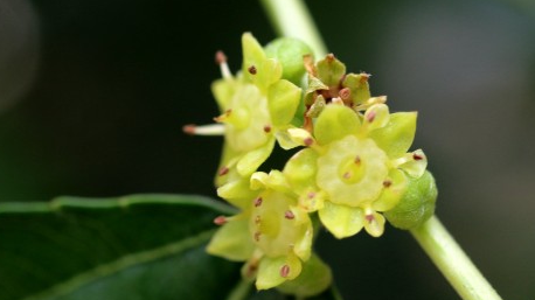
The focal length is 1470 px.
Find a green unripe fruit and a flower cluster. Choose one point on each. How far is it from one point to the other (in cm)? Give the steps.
Green unripe fruit: at (415, 203), depth ≈ 6.7 cm
Flower cluster: at (319, 171), depth ≈ 6.8 cm
Gap in the image plane ≈ 0.5 cm
Depth gap = 6.8 − 6.7 = 0.1 cm
Distance = √(gap in the image plane² + depth gap²) = √(0.5² + 0.1²) = 0.5 cm
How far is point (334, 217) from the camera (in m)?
0.068
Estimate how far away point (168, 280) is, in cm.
7.4
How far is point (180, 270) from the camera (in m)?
0.074
